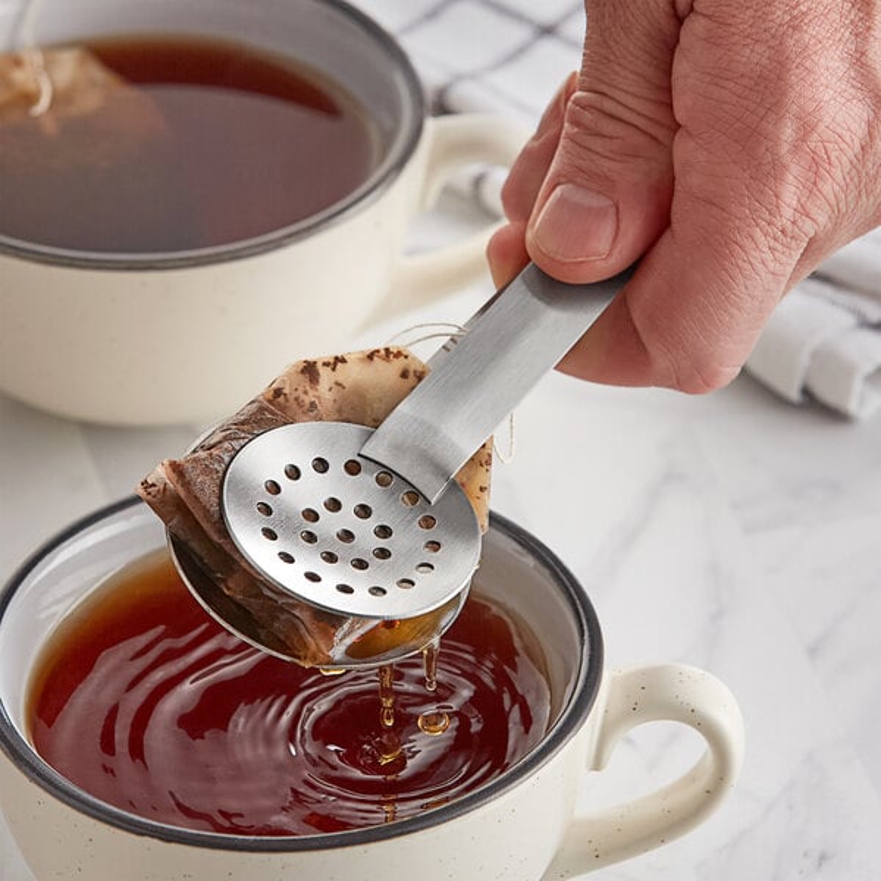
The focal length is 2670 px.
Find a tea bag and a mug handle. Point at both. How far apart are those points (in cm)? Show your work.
Tea bag: pixel (273, 408), depth ~ 46.7 cm
Mug handle: pixel (673, 798), depth ~ 46.2 cm
Offset across the image ~ 9.7 cm
Depth offset = 46.7 - 46.2 = 0.5 cm
Distance = sqrt(offset across the image**2 + depth offset**2) = sqrt(9.7**2 + 0.5**2) = 9.7 cm
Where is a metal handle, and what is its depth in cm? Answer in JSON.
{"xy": [485, 375], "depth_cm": 46.4}
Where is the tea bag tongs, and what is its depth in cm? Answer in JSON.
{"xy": [397, 472], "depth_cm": 45.9}
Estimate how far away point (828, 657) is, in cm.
55.5
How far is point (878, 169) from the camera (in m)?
0.499
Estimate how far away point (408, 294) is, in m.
0.602
